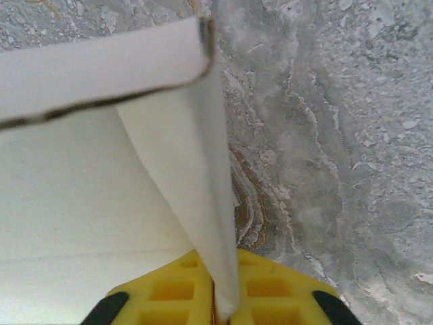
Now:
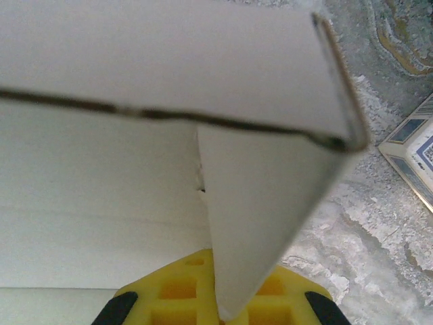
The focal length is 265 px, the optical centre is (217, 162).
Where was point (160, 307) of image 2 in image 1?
on the gripper
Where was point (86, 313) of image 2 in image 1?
out of view
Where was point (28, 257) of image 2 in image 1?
hidden
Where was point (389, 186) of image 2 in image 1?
out of view
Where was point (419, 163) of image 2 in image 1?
out of view
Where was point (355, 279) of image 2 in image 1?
out of view
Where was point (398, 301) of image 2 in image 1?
out of view
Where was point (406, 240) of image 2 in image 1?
out of view
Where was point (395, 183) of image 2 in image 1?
out of view
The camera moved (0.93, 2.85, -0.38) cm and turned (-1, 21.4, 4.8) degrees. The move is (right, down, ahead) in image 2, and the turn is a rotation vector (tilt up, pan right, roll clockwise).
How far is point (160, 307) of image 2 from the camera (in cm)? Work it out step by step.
In image 1: it moves with the camera, so can't triangulate
Depth: about 5.9 cm
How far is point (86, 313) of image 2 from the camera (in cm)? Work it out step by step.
In image 1: out of view, so can't triangulate
Depth: about 13.8 cm
